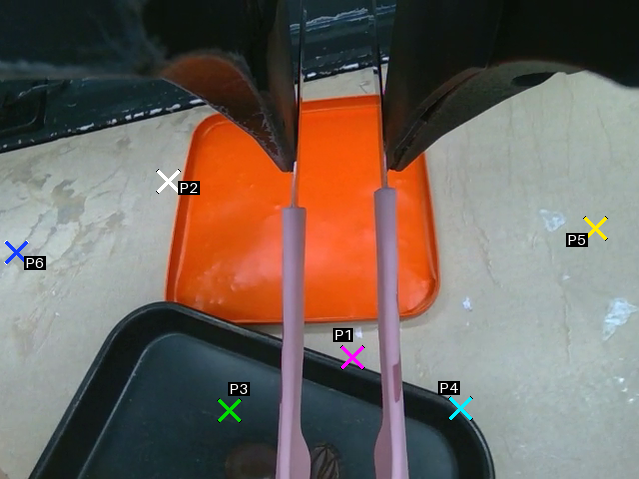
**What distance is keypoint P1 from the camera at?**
270 millimeters

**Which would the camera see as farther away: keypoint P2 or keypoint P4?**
keypoint P2

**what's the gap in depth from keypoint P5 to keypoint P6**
66 millimeters

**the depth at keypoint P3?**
267 millimeters

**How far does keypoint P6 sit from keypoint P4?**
355 millimeters

